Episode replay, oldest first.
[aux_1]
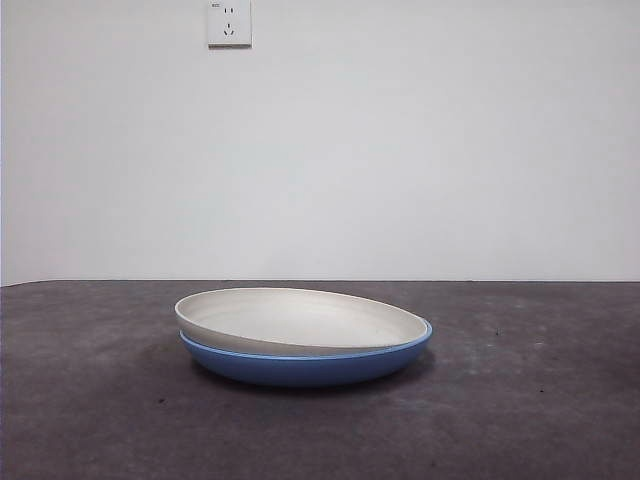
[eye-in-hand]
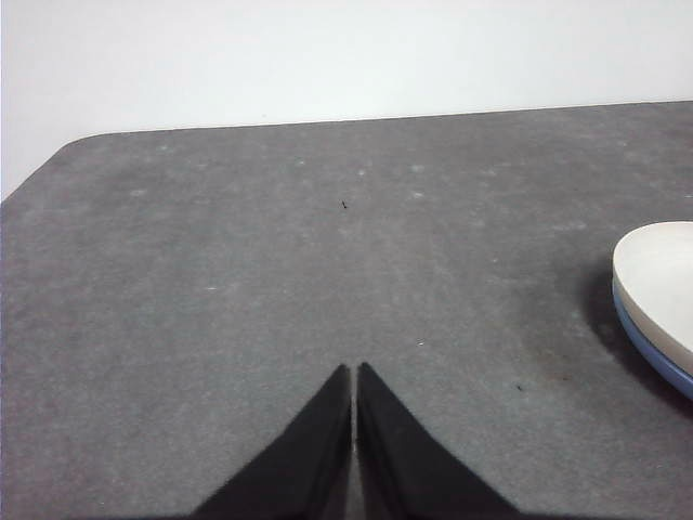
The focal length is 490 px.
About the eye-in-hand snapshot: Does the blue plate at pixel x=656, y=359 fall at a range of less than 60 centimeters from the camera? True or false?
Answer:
True.
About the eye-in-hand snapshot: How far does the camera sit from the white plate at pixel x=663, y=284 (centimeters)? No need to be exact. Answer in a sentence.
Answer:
The distance from the camera to the white plate at pixel x=663, y=284 is 33 centimeters.
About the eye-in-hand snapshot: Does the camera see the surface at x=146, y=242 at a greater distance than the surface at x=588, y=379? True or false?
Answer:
True.
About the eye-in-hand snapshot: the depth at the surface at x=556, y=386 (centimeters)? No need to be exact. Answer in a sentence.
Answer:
The z-distance from the camera to the surface at x=556, y=386 is 28 centimeters.
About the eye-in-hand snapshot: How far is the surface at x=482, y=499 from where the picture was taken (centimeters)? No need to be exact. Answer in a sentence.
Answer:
The surface at x=482, y=499 has a depth from the camera of 7 centimeters.
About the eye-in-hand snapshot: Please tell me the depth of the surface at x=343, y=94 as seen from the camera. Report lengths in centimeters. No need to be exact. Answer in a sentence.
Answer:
In camera coordinates, the surface at x=343, y=94 has a depth of 69 centimeters.
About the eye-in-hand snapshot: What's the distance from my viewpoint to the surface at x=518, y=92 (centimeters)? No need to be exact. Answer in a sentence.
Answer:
From the look of it, the surface at x=518, y=92 is 72 centimeters from the camera.
